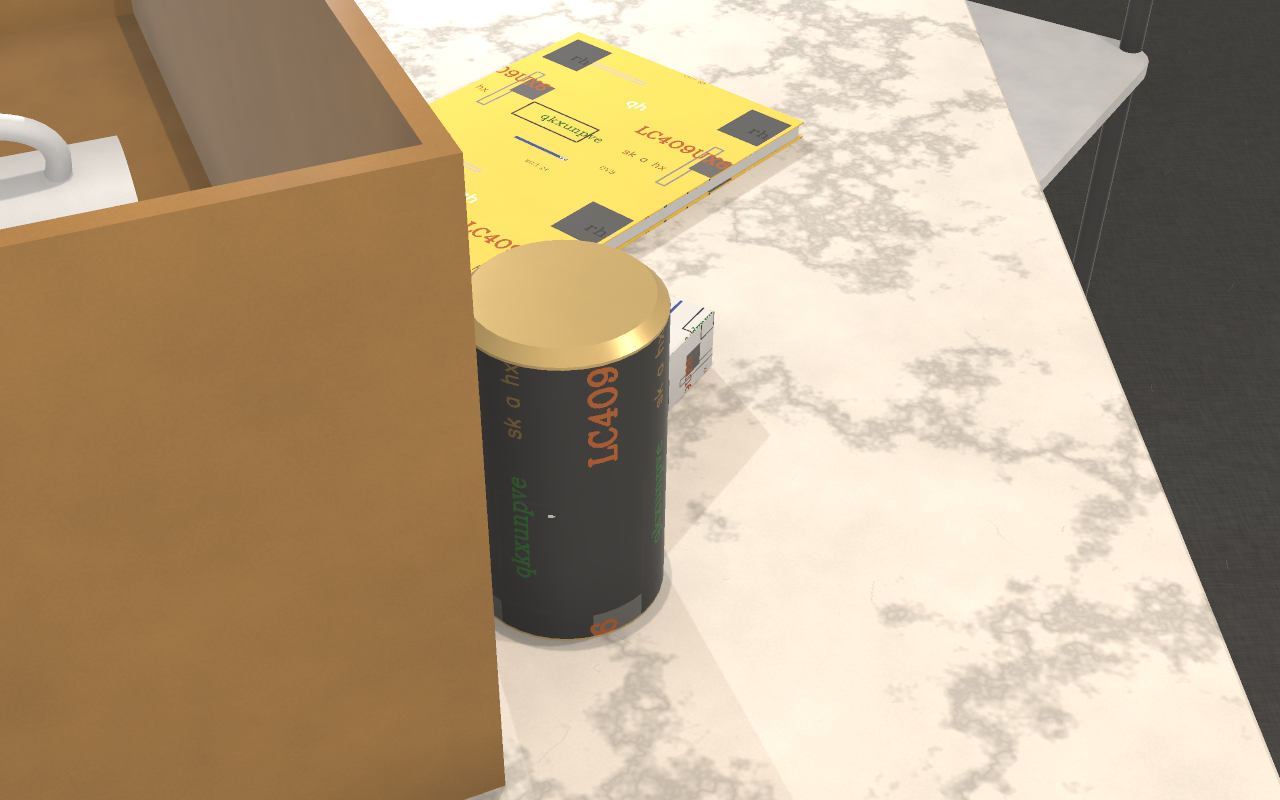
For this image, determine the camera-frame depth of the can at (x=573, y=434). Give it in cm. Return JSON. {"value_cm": 47.0}
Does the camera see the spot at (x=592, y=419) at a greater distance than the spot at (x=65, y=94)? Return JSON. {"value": false}
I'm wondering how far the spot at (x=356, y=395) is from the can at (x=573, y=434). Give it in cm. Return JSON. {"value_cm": 10.8}
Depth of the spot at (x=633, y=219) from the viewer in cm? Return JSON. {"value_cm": 72.3}
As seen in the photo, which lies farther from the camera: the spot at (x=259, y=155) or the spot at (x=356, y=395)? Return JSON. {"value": "spot at (x=259, y=155)"}
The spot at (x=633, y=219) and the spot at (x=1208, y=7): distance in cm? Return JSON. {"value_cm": 278.5}
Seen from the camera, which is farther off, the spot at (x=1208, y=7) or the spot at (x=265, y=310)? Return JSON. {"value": "spot at (x=1208, y=7)"}
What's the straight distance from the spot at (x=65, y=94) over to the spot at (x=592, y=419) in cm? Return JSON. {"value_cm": 48.6}
